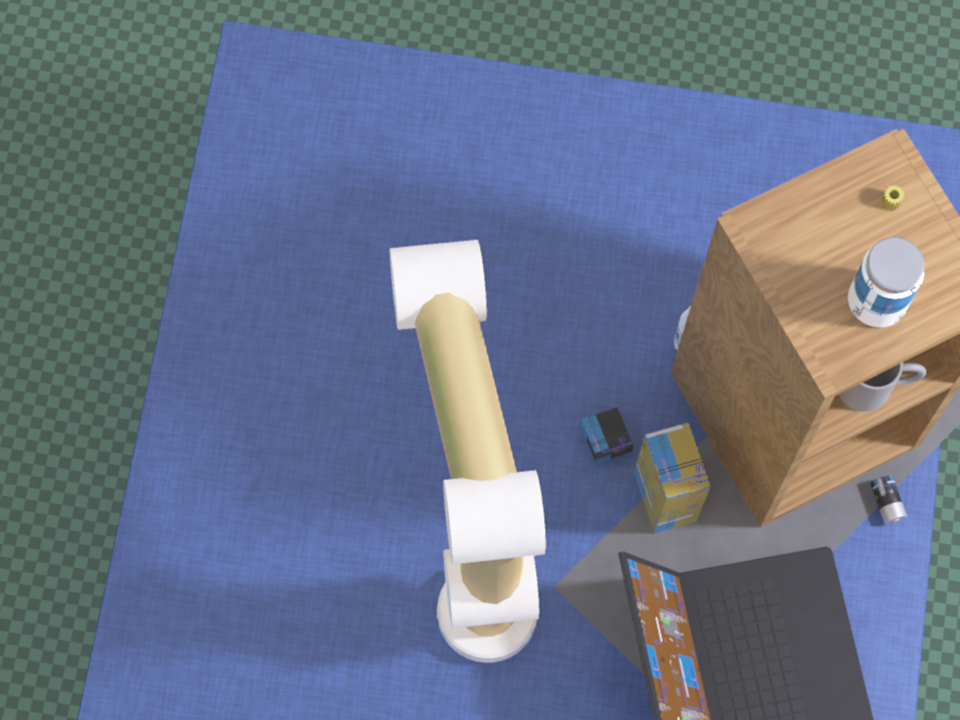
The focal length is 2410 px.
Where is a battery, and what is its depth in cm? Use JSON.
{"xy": [888, 500], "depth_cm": 333.7}
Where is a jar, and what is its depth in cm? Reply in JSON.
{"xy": [886, 282], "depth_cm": 274.6}
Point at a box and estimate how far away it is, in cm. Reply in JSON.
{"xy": [671, 477], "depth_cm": 319.3}
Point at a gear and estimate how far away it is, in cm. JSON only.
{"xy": [895, 195], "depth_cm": 290.5}
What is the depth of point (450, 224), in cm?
349.5
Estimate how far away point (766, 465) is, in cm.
318.3
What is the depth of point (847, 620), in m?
3.299
